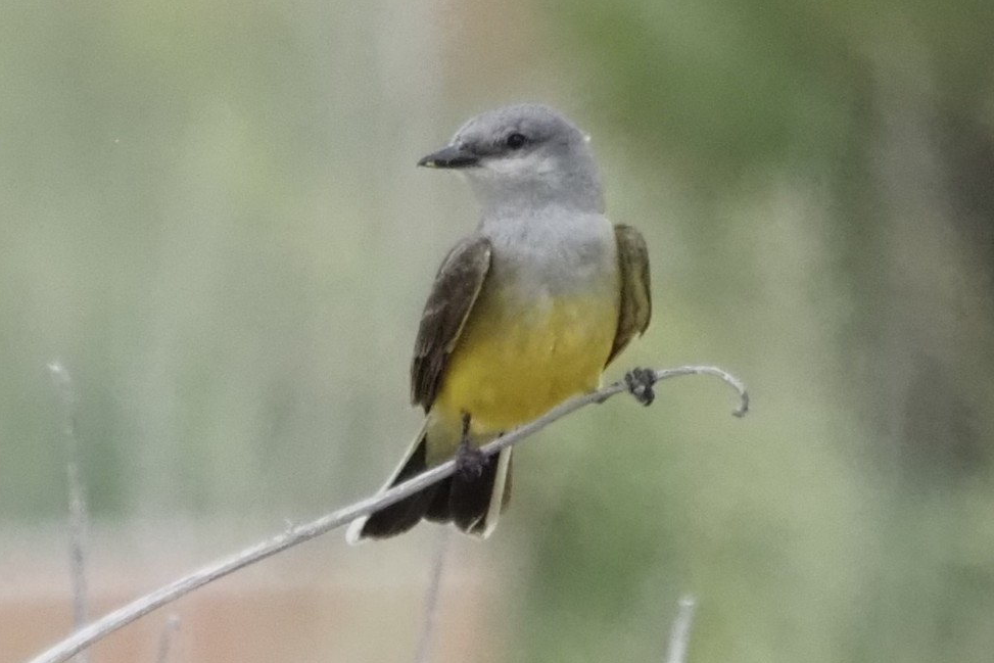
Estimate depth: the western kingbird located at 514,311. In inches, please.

~43 in

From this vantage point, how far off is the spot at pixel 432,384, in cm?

~110 cm

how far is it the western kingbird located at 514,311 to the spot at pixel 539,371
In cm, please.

~4 cm

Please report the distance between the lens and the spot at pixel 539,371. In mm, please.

~1072 mm

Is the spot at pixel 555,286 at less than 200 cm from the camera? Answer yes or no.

yes

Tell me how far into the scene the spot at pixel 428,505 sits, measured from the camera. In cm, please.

~112 cm

